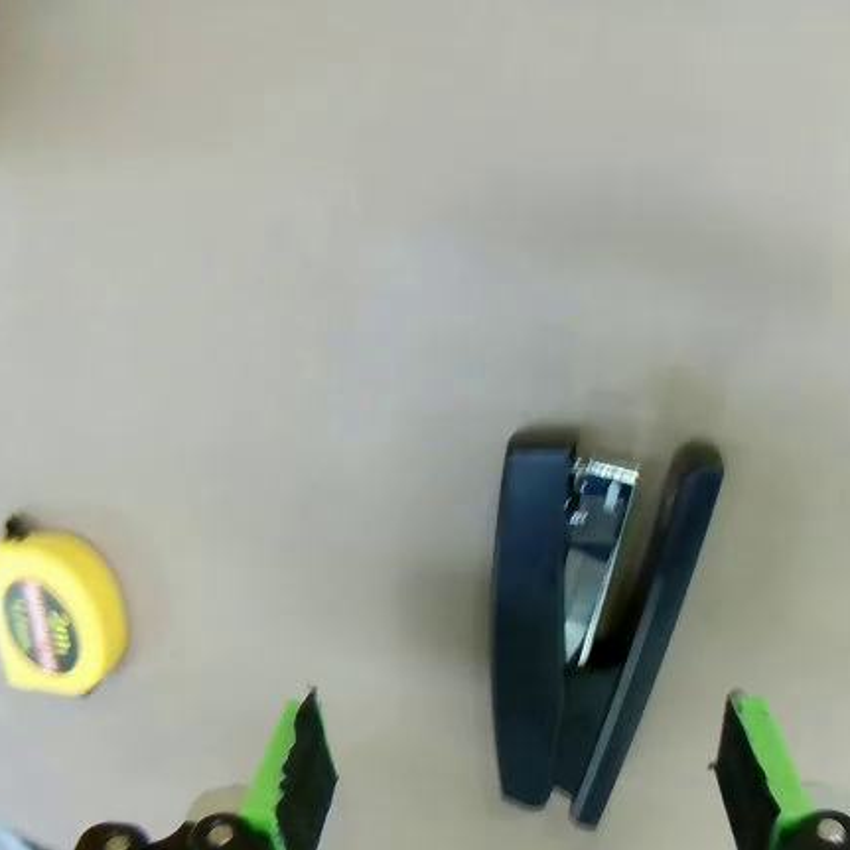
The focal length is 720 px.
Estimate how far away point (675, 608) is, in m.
0.187
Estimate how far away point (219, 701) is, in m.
0.244
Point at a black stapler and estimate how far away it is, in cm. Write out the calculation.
Pixel: (576, 661)
Endpoints: (493, 587), (667, 641)
Apparent size = sqrt((667 - 493)^2 + (641 - 587)^2) = 182 px
Real size ≈ 5.0 cm
Depth = focal length * real size / apparent size = 720 * 5.0 / 182 = 19.8 cm
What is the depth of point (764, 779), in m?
0.106
